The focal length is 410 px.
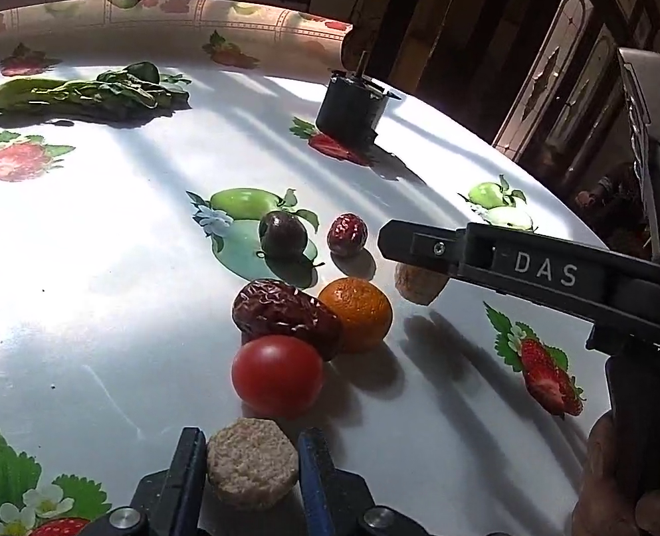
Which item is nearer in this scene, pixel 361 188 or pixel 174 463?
pixel 174 463

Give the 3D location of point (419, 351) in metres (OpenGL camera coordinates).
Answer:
(0.045, -0.040, -0.198)

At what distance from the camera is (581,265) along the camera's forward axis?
0.312 ft

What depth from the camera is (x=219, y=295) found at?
0.176 m

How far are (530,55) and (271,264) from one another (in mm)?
2605

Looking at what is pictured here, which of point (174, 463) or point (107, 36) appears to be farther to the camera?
point (107, 36)

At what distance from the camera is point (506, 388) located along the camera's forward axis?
0.204 meters

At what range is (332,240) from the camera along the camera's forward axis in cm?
22.3

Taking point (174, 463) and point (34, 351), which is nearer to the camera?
point (174, 463)

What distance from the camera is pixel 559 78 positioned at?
2373 millimetres

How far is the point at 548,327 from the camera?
0.890ft

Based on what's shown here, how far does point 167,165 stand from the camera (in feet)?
0.805

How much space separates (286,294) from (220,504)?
0.081 meters

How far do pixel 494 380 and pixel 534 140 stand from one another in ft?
10.406

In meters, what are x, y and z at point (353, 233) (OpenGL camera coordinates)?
(0.013, 0.019, -0.226)

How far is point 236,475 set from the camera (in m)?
0.099

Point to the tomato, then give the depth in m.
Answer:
(278, 376), 0.129 m

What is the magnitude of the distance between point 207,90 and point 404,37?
43.45 inches
